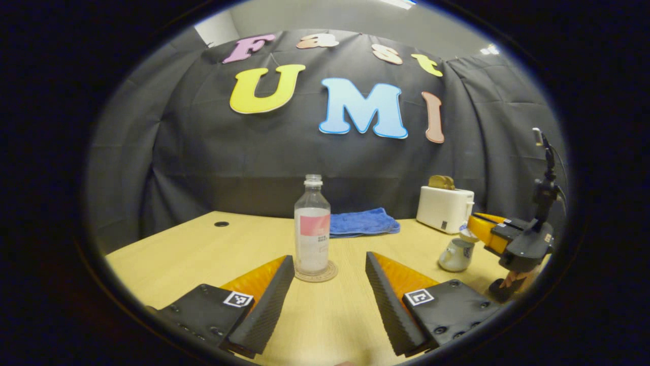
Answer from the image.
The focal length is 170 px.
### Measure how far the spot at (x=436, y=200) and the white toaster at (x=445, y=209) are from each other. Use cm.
6.4 cm

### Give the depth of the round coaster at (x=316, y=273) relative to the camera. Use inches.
10.7 in

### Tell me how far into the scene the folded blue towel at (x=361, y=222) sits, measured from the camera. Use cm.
54.1 cm

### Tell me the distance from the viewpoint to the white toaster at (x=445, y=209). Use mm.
460 mm

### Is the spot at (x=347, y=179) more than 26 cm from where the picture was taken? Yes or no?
Yes

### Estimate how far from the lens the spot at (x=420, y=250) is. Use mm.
363 mm

